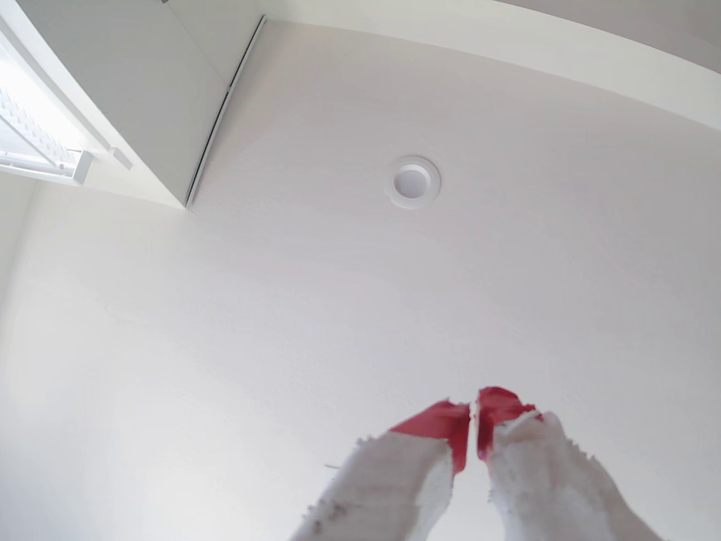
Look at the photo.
Query: i need the depth for point (706, 382)
A) 18.1 cm
B) 30.1 cm
C) 49.9 cm
Result: B
Query: the depth at point (375, 253)?
A) 19.8 cm
B) 34.1 cm
C) 58.9 cm
Result: B
Query: Find the depth of point (191, 339).
A) 51.9 cm
B) 117.7 cm
C) 78.2 cm
D) 34.5 cm
Result: D
Query: At what distance from the camera does point (457, 379) appear?
A) 151.6 cm
B) 31.9 cm
C) 53.7 cm
D) 90.2 cm
Result: B
Query: Please report the distance between the lens and point (448, 346).
A) 15.5 cm
B) 32.5 cm
Result: B
Query: Is distance camera to point (112, 248) smaller than 75 cm?
A) No
B) Yes
Result: B
Query: Camera-to-point (585, 146) range?
A) 68.6 cm
B) 33.9 cm
Result: B
